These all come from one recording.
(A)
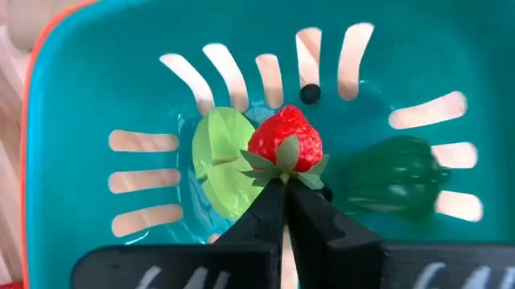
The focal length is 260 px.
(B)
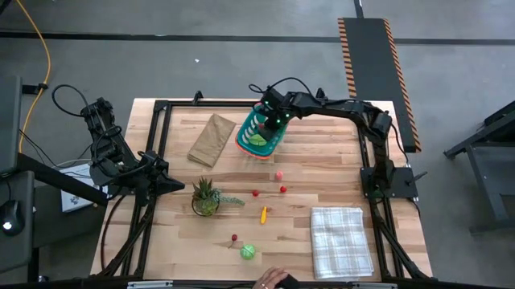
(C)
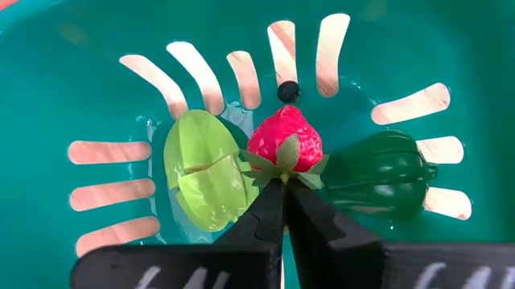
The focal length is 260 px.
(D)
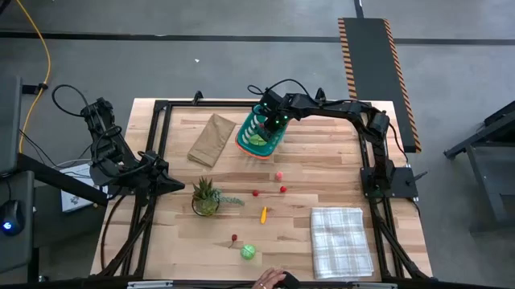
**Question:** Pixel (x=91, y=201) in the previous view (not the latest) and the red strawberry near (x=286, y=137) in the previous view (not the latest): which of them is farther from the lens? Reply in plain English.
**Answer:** Pixel (x=91, y=201) in the previous view (not the latest) lies farther out.

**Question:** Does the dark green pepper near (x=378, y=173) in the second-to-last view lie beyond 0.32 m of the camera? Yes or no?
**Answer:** No.

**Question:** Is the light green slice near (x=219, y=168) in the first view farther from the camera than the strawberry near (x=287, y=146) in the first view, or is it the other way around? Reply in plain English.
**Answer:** The light green slice lies farther out.

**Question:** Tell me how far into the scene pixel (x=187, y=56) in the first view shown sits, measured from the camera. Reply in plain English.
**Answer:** 0.148 m, roughly.

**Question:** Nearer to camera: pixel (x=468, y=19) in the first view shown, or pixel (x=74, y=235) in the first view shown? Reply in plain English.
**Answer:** Pixel (x=468, y=19) in the first view shown is closest.

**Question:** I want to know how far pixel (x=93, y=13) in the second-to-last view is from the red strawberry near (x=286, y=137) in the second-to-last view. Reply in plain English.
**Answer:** I'd say 0.088 m.

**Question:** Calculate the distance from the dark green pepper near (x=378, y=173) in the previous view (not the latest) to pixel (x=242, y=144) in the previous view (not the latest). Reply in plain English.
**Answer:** That's roughly 0.086 m.

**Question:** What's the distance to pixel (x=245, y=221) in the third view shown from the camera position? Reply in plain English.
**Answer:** Pixel (x=245, y=221) in the third view shown sits about 0.068 m away.

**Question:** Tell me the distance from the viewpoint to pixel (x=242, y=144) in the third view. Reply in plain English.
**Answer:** It's about 0.176 m away.

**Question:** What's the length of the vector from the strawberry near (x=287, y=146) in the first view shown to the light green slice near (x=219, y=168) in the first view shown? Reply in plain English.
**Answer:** About 0.055 m apart.

